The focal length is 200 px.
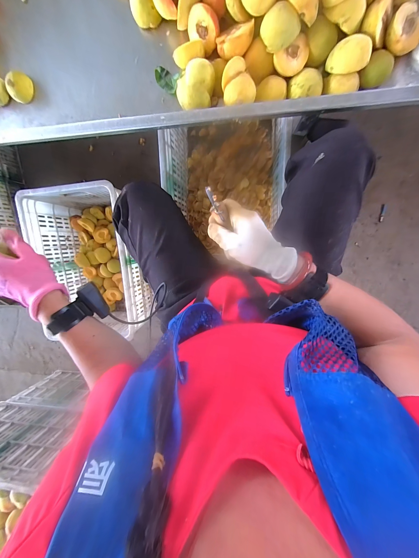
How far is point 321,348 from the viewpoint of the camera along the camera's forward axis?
0.235 m

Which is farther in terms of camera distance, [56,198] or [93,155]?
[93,155]

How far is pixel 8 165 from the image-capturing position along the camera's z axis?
902 millimetres

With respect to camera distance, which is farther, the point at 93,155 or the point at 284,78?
the point at 93,155

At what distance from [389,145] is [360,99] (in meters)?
0.625

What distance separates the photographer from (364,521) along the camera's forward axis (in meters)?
0.128

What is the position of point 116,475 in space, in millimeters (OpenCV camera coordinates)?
(-74, 157, 163)

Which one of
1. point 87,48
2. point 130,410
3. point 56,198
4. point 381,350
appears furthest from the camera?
point 56,198

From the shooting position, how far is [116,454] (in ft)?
0.571

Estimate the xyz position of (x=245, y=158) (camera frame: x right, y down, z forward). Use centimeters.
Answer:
(13.5, -45.6, 76.7)

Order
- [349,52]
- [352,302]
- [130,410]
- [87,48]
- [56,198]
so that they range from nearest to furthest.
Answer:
[130,410]
[352,302]
[349,52]
[87,48]
[56,198]

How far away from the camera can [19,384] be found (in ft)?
3.889

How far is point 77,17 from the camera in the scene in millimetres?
439

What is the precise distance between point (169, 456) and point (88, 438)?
84 mm

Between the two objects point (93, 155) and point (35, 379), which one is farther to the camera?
point (35, 379)

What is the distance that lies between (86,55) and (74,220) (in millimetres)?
583

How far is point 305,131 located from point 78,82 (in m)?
0.553

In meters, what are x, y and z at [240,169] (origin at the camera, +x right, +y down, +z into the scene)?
(0.117, -0.411, 0.763)

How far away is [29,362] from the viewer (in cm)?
117.9

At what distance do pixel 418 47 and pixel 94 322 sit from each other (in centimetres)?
74.6

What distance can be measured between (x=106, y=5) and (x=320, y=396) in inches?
31.24

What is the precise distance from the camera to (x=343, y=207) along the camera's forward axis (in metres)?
0.358

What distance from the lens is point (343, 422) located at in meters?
0.170
